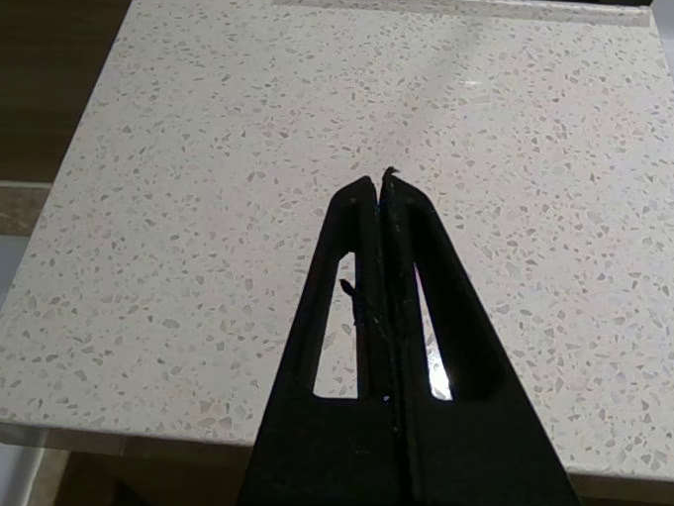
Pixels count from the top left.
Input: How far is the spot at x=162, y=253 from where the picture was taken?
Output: 29 centimeters
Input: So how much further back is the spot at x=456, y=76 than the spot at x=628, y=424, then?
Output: 10 centimeters
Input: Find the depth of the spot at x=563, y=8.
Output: 38 centimeters
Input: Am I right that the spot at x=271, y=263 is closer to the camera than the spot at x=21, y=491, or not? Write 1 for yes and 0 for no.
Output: 1
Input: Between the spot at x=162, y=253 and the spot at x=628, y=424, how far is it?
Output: 21 centimeters
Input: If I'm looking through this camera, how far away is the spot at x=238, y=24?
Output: 38 centimeters
